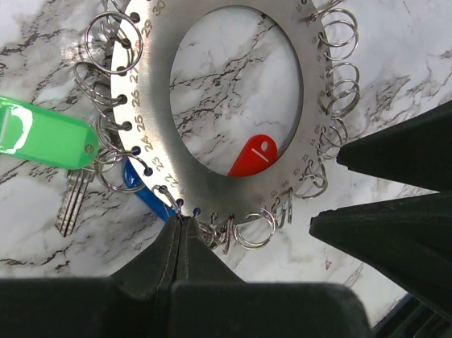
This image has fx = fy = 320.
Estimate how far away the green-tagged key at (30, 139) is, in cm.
13.3
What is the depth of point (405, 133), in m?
0.144
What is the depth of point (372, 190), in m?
0.247
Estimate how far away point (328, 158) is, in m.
0.215
